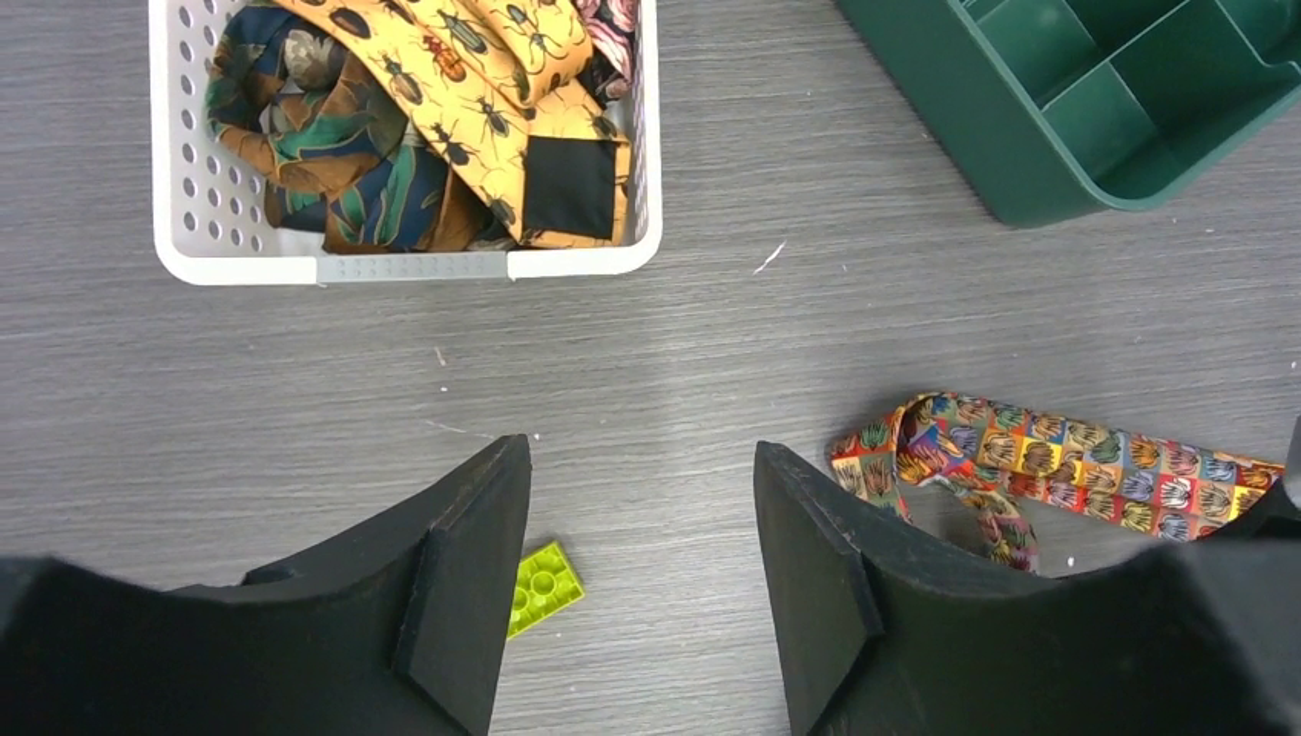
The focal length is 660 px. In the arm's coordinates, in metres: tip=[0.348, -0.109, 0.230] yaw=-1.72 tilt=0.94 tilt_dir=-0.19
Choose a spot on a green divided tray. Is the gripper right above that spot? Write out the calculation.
Green divided tray: pixel (1031, 65)
Spot straight below the gripper: (624, 431)
Error right in the picture ≈ 0.231 m
Error up in the picture ≈ 0.206 m
Picture right, in the arm's axes = (cos(yaw), sin(yaw)) = (cos(-1.72), sin(-1.72)) = (-0.149, -0.989)
Picture up, in the arm's axes = (-sin(yaw), cos(yaw)) = (0.989, -0.149)
Move = error right × picture right + error up × picture up = 0.231 × (-0.149, -0.989) + 0.206 × (0.989, -0.149) = (0.169, -0.259) m
Goal = tip + move = (0.348, -0.109) + (0.169, -0.259) = (0.517, -0.368) m
Length of the move = √(0.169² + (-0.259)²) = 0.309 m
Lined up (within 0.02 m)? 0.309 ≥ 0.02, so no
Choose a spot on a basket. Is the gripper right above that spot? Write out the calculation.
Basket: pixel (227, 223)
Spot straight below the gripper: (624, 431)
Error right in the picture ≈ -0.188 m
Error up in the picture ≈ 0.099 m
Picture right, in the arm's axes = (cos(yaw), sin(yaw)) = (cos(-1.72), sin(-1.72)) = (-0.149, -0.989)
Picture up, in the arm's axes = (-sin(yaw), cos(yaw)) = (0.989, -0.149)
Move = error right × picture right + error up × picture up = -0.188 × (-0.149, -0.989) + 0.099 × (0.989, -0.149) = (0.126, 0.171) m
Goal = tip + move = (0.348, -0.109) + (0.126, 0.171) = (0.474, 0.062) m
Length of the move = √(0.126² + 0.171²) = 0.212 m
Lined up (within 0.02 m)? 0.212 ≥ 0.02, so no
